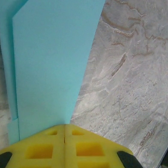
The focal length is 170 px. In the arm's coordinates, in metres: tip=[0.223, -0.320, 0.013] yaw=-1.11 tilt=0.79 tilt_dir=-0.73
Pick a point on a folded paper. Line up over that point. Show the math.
Folded paper: at (49, 53)
Spot straight below the gripper: (59, 132)
Offset right in the image ≈ -0.010 m
Offset up in the image ≈ 0.045 m
Image right, in the arm's axes = (cos(yaw), sin(yaw)) = (cos(-1.11), sin(-1.11)) = (0.445, -0.896)
Image up, in the arm's axes = (-sin(yaw), cos(yaw)) = (0.896, 0.445)
Move = offset right * image right + offset up * image up = -0.010 * (0.445, -0.896) + 0.045 * (0.896, 0.445) = (0.036, 0.029) m
Target = tip + move = (0.223, -0.320) + (0.036, 0.029) = (0.259, -0.291) m
Distance to move = sqrt(0.036^2 + 0.029^2) = 0.046 m
Lined up before moving (within 0.02 m)? 0.046 >= 0.02, so no
